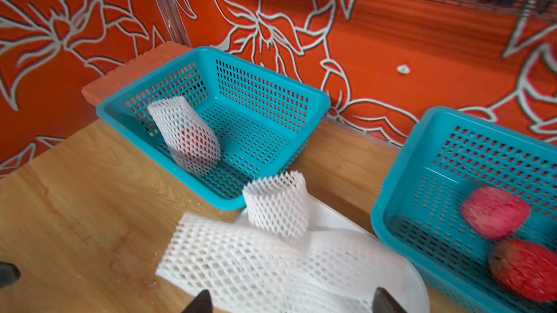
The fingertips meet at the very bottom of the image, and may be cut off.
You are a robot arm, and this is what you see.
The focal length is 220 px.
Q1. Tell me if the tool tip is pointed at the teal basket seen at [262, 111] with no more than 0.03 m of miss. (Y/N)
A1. N.

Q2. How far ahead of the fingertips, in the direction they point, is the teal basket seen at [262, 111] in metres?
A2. 0.442

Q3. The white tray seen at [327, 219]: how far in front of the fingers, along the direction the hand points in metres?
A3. 0.191

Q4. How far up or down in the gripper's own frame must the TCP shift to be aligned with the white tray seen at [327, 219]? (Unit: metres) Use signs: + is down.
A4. 0.101

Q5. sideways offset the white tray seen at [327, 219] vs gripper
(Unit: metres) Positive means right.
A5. 0.046

